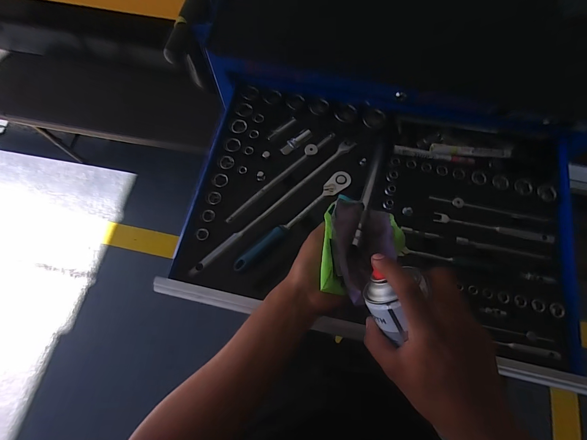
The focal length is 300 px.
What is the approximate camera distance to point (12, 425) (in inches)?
46.89

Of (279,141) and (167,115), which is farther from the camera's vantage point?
(167,115)

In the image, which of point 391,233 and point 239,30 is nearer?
point 391,233

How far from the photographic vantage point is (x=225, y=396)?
344mm

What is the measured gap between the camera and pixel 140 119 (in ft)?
5.376

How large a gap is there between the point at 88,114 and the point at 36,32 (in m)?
0.471

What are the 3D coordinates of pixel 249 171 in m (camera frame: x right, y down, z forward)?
(-0.073, -0.080, 0.496)

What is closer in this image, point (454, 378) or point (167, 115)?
point (454, 378)

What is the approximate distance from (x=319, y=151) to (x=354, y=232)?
0.616 feet

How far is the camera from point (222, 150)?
1.617ft

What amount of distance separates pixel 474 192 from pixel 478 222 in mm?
50

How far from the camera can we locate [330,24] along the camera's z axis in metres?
0.528

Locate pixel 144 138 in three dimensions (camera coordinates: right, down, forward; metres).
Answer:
(-0.832, -0.454, 1.673)

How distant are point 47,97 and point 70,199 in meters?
0.462

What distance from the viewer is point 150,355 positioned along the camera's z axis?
1386 millimetres

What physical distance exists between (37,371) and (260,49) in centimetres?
155.7

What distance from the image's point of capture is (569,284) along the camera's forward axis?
0.437 meters

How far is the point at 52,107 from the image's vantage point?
1332 millimetres

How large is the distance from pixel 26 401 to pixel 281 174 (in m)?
1.506

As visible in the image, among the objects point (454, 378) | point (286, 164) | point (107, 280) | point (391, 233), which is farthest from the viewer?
point (107, 280)

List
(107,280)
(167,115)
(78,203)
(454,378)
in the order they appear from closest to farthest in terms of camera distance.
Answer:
(454,378)
(107,280)
(78,203)
(167,115)

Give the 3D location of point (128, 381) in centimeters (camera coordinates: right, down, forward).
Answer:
(-75.0, 73.5, 136.2)

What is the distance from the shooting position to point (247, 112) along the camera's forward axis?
52.3cm
